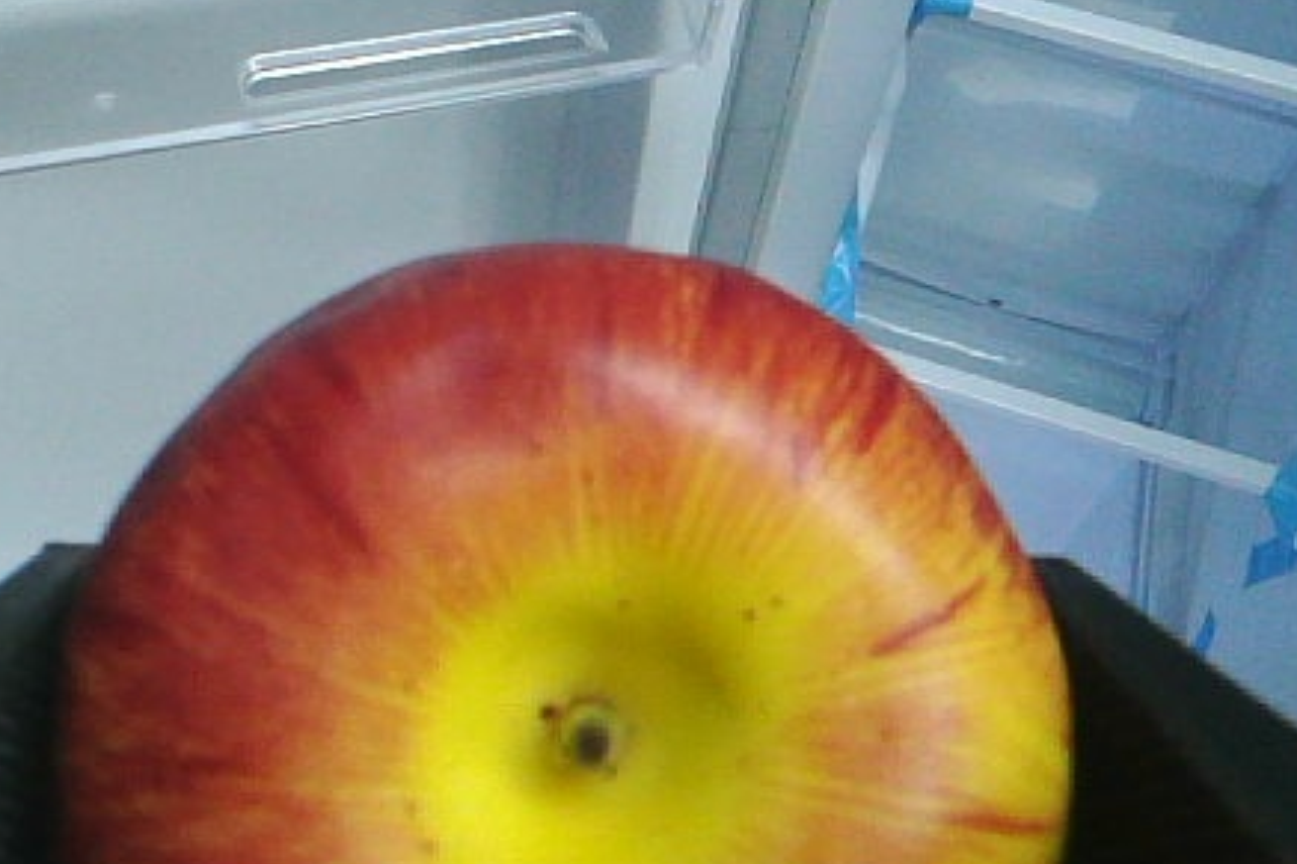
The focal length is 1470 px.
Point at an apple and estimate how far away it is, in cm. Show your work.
Location: (562, 666)
Opposite edges: (72, 648), (1058, 648)
Span in the image = 1058 − 72 = 986 px
Physical span ≈ 6.5 cm
Distance from the camera = focal length × physical span / span in the image = 1470 × 6.5 / 986 = 9.7 cm
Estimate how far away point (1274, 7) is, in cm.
93.1
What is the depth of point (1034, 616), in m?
0.099
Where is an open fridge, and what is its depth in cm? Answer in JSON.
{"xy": [1164, 224], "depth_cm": 107.2}
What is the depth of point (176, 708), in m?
0.091
